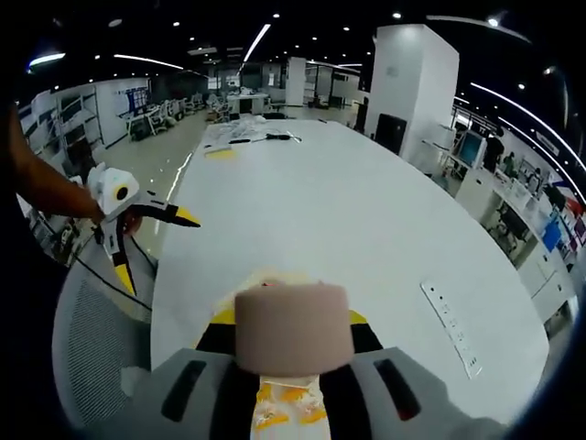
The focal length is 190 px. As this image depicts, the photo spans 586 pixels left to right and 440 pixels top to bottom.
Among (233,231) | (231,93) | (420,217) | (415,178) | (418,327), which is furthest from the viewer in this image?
(231,93)

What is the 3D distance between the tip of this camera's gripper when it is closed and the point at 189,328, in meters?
0.27

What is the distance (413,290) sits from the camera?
35.4 cm

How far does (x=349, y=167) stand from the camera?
816mm

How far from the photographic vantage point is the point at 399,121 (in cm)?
204.5

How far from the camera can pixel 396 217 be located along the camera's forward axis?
55.3 cm

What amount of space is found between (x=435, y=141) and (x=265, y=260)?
265.3 centimetres

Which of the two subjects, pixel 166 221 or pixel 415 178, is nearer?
pixel 166 221

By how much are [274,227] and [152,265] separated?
1.035 feet

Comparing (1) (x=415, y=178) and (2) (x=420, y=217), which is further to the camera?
(1) (x=415, y=178)

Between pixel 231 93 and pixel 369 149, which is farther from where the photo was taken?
pixel 231 93

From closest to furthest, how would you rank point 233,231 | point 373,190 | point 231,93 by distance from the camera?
point 233,231 → point 373,190 → point 231,93

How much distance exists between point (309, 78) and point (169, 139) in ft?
16.09

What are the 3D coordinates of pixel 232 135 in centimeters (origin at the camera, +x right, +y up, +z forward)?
(-35.2, 52.2, 104.0)

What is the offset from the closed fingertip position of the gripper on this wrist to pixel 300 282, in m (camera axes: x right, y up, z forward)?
(0.007, -0.057, 0.219)

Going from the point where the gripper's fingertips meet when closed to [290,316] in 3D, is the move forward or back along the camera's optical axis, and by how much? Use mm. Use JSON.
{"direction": "back", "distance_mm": 70}

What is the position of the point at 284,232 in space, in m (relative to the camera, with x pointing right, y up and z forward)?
(-0.016, -0.025, 0.474)

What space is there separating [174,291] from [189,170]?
0.57 m

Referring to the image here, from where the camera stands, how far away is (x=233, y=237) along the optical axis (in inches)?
17.66

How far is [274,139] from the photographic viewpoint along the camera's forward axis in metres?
1.05

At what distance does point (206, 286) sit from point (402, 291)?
41.1 cm

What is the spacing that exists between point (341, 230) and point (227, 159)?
2.000 ft

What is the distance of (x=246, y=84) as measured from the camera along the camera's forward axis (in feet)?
17.59

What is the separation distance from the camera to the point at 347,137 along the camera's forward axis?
4.034 feet

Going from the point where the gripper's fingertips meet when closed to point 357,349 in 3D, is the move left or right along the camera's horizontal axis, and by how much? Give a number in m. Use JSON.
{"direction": "right", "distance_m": 0.017}

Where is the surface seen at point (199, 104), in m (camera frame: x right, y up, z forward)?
(-3.274, 4.226, 5.404)

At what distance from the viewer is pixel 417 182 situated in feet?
2.56
